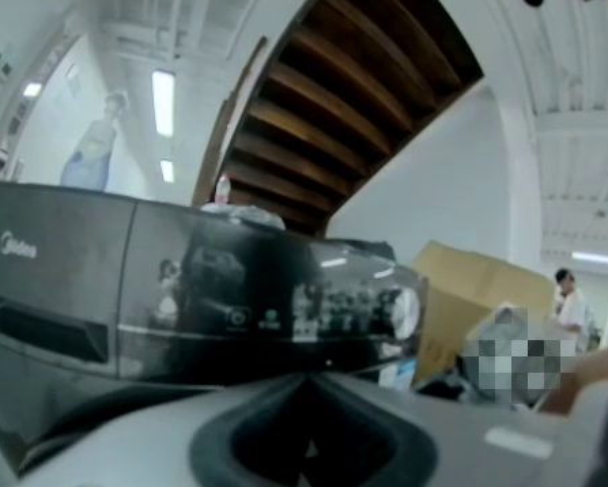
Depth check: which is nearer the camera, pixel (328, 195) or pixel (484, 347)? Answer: pixel (484, 347)
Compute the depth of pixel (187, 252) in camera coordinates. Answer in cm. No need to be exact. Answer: 13
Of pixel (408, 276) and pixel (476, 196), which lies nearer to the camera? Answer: pixel (408, 276)
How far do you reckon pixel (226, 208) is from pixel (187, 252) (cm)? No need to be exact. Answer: 95
